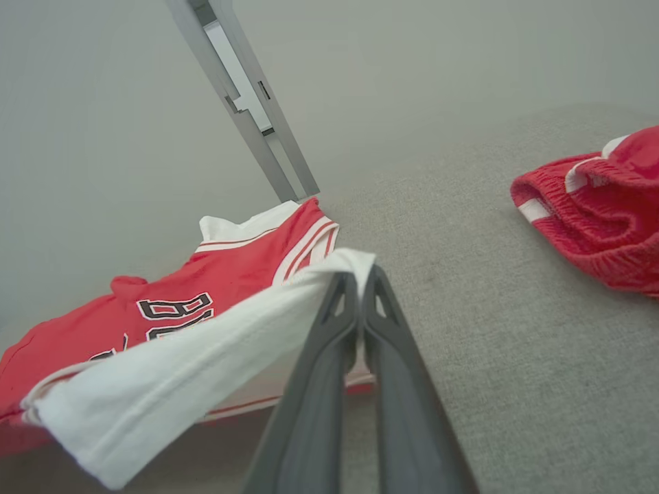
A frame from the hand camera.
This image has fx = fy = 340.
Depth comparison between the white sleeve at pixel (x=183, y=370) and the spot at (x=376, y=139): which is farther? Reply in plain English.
the spot at (x=376, y=139)

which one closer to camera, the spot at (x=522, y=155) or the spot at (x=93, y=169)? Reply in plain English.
The spot at (x=522, y=155).

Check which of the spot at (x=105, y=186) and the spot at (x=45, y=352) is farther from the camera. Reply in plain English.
Probably the spot at (x=105, y=186).

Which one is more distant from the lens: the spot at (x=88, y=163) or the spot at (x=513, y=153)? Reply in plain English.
That would be the spot at (x=88, y=163).

